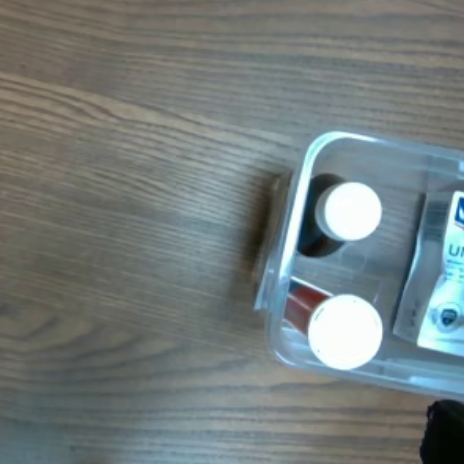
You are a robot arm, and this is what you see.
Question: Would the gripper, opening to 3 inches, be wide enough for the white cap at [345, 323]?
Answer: Yes.

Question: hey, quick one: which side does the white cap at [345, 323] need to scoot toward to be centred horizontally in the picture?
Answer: Left.

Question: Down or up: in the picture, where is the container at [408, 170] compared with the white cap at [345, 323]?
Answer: Up.

